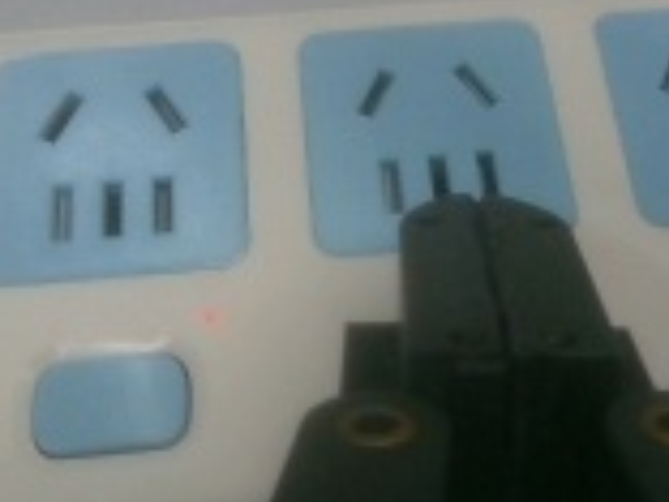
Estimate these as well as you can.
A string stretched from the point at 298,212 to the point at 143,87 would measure twenty-nine millimetres.
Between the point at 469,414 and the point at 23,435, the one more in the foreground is the point at 469,414.
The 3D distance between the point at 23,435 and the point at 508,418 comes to sixty-two millimetres.
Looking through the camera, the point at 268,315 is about one hundred sixteen millimetres away.
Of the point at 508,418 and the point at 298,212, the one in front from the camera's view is the point at 508,418.
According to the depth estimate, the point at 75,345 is one hundred fifteen millimetres from the camera.
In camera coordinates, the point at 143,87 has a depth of one hundred twenty-nine millimetres.
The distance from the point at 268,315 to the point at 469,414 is forty-four millimetres.
